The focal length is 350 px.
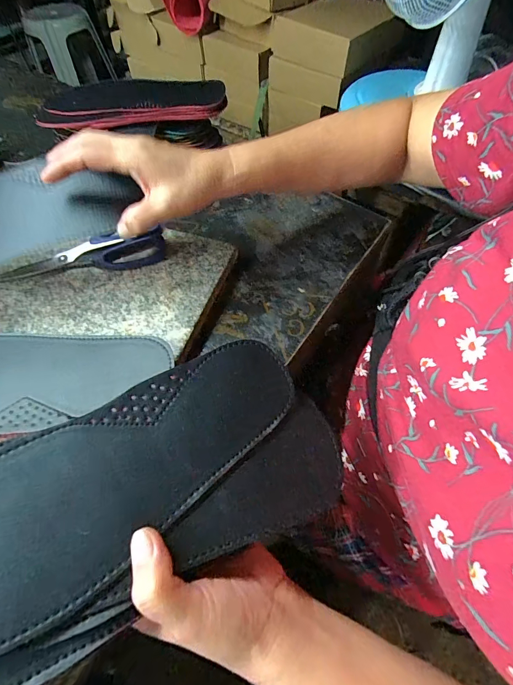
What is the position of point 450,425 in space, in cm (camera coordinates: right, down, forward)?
(12.8, 5.0, 24.4)

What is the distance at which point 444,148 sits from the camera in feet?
0.886

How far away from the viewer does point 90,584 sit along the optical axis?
0.206 m

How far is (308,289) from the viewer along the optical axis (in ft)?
1.222

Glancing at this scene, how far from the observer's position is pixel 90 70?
1532 mm

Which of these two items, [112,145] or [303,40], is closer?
[112,145]

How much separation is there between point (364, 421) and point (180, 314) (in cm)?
21.6

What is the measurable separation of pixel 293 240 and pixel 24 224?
0.911 feet

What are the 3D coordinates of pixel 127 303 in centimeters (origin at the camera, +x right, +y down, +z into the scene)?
(-13.1, -4.4, 34.9)

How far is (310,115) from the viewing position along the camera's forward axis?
844mm

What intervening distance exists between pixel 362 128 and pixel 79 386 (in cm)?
33.6

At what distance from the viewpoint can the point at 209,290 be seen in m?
0.353

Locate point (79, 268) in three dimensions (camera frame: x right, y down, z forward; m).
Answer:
(-0.194, -0.086, 0.372)

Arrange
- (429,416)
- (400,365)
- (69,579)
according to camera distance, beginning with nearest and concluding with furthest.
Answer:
(69,579)
(429,416)
(400,365)

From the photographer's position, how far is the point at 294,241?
40.5cm

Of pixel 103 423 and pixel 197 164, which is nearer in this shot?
pixel 103 423

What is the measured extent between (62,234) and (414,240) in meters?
0.386

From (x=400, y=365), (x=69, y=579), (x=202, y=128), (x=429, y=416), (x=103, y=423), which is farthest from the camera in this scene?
(x=202, y=128)

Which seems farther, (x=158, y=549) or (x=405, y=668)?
(x=405, y=668)

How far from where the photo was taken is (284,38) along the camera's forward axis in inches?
27.57

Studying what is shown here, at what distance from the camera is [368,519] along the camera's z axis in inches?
15.31

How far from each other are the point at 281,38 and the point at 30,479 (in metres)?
0.935

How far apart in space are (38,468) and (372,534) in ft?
1.061
